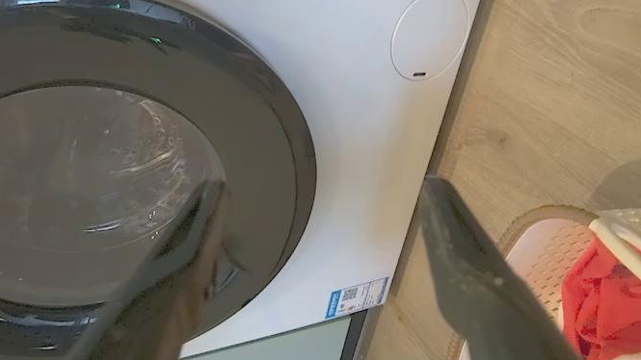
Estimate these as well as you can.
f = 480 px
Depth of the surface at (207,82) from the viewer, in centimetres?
45.5 cm
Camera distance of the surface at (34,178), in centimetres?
50.0 cm
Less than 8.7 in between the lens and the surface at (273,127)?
nope
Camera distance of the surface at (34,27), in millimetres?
370 mm
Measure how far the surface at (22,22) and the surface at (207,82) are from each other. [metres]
0.161 m
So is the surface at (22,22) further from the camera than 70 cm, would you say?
nope
